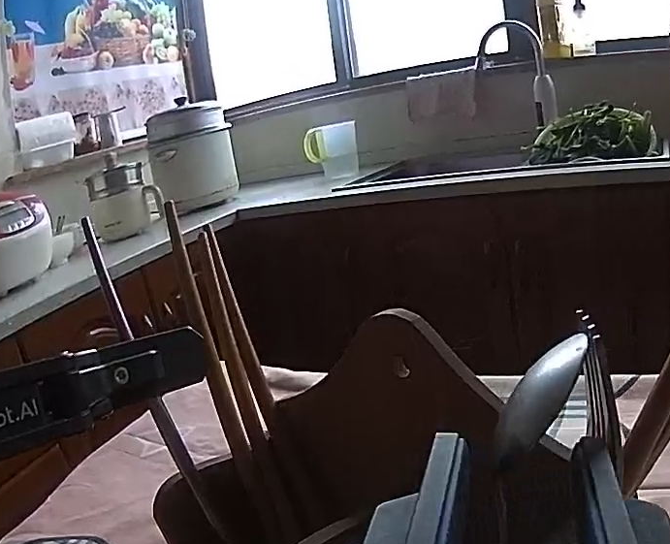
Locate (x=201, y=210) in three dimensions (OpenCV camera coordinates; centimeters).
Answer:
(-39.3, -17.3, 169.6)

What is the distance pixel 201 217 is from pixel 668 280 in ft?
3.85

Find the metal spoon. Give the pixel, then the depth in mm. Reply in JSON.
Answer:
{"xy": [541, 397], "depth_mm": 115}

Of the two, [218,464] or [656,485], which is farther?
[656,485]

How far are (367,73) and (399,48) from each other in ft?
0.51

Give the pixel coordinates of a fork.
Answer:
(600, 387)

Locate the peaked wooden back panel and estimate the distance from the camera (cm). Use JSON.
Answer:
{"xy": [401, 397], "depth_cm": 17.6}

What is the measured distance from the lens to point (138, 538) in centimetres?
38.5

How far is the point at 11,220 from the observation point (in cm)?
119.0

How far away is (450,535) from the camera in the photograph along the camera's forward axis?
86 millimetres

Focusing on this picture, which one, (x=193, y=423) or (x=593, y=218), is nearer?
(x=193, y=423)

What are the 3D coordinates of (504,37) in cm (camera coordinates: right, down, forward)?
(46.8, -70.3, 162.8)

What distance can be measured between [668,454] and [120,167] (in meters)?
1.51

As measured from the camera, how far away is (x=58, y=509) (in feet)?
1.45

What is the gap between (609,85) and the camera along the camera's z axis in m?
1.50

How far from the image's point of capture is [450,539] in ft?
0.28

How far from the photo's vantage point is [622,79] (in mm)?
1473

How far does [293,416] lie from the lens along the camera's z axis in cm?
22.0

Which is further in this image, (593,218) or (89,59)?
(89,59)

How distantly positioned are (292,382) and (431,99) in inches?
55.19
